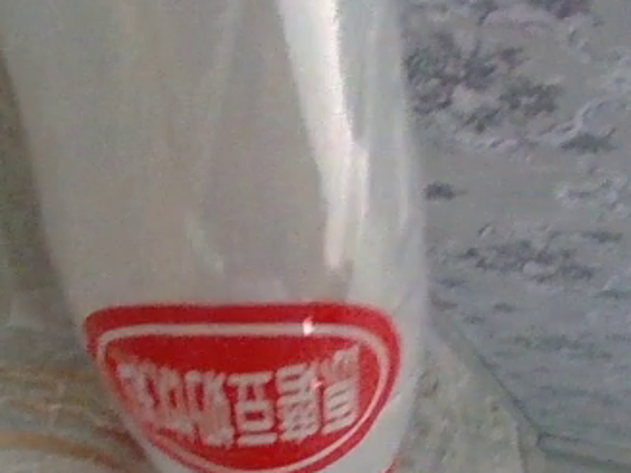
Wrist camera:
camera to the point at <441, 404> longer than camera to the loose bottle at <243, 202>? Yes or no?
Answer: Yes.
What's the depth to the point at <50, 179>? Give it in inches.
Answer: Around 3.3 inches.
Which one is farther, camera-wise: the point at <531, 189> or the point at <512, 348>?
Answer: The point at <512, 348>.
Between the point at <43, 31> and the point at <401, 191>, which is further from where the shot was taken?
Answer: The point at <401, 191>.
